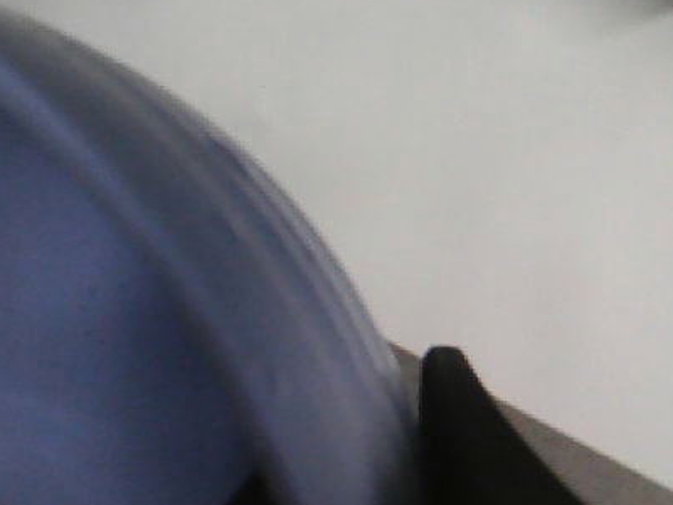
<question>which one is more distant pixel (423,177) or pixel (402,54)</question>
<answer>Pixel (423,177)</answer>
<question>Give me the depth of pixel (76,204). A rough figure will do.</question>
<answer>About 16 centimeters</answer>
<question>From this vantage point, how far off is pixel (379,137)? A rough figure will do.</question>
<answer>About 40 centimeters</answer>
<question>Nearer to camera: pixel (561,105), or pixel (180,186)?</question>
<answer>Pixel (180,186)</answer>
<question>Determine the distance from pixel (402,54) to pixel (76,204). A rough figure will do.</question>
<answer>About 23 centimeters</answer>
